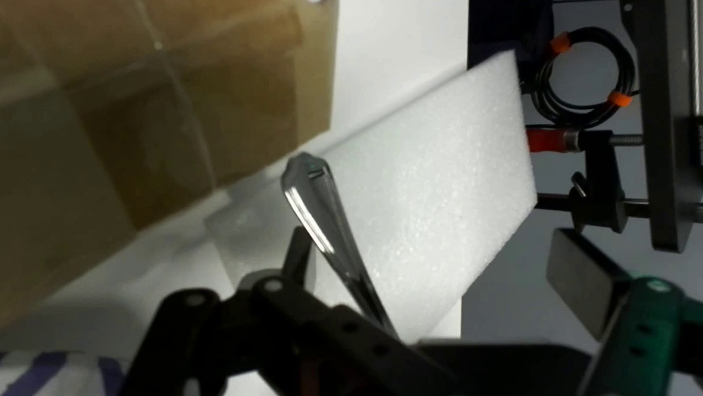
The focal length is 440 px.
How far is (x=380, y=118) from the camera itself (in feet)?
0.71

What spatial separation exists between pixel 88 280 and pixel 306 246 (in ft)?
0.21

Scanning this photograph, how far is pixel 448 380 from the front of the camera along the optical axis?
0.07 metres

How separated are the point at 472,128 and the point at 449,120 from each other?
0.02 m

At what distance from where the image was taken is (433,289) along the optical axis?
232 millimetres

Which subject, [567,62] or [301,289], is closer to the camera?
[301,289]

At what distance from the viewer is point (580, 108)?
0.67m

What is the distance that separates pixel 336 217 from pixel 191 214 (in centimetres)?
5.0

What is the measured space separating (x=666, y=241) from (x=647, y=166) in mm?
58

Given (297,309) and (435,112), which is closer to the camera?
(297,309)

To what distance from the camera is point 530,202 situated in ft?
1.03

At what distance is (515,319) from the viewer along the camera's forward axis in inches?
53.04

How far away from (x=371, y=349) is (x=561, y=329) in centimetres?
135.1

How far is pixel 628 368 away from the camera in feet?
0.26

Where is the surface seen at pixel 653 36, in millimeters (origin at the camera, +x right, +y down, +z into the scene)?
(164, -88, 237)

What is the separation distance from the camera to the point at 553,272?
15.8 centimetres

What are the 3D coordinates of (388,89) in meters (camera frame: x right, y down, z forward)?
(0.018, -0.055, 0.219)

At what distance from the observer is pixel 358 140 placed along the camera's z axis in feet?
0.65

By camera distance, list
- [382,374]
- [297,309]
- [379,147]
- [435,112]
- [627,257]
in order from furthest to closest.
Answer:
1. [627,257]
2. [435,112]
3. [379,147]
4. [297,309]
5. [382,374]

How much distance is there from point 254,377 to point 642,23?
0.26m

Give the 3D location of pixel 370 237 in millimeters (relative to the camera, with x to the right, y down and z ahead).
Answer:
(9, 18, 200)

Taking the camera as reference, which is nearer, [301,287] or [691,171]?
[301,287]

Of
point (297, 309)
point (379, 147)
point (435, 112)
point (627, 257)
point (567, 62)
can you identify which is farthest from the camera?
point (627, 257)
